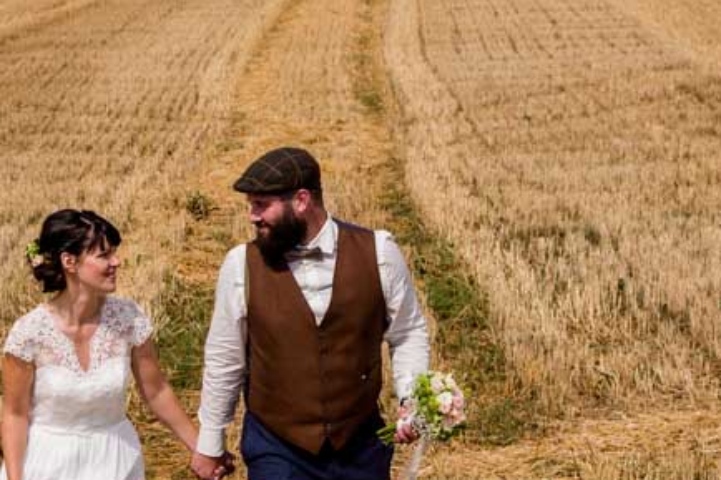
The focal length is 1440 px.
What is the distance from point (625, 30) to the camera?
2223 cm

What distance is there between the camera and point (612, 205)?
1304 centimetres

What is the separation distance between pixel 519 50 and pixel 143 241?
33.4ft

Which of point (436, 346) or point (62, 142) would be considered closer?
point (436, 346)

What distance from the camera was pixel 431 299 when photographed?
10777 millimetres

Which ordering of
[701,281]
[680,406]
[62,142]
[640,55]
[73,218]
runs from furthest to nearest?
[640,55] > [62,142] > [701,281] > [680,406] > [73,218]

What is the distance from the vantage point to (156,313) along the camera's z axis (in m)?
10.2

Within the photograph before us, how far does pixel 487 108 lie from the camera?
1733 centimetres

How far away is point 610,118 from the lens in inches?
652

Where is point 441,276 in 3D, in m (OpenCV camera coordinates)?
(0.62, 0.29, 11.33)

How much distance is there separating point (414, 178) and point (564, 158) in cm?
168

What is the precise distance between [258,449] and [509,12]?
1995 centimetres

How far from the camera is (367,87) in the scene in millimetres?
19115

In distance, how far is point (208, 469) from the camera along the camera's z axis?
17.8 ft

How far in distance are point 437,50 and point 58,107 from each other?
6138mm

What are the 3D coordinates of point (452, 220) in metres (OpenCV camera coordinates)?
(0.79, -0.17, 12.66)

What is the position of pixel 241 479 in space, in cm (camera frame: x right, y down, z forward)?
(-66, 133, 796)

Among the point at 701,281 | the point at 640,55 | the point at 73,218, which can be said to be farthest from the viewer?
the point at 640,55

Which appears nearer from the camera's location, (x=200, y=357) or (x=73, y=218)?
(x=73, y=218)

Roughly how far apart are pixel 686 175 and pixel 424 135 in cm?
312

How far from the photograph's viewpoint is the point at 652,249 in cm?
1159

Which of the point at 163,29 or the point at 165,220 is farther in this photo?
the point at 163,29

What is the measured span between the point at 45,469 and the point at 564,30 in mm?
18207
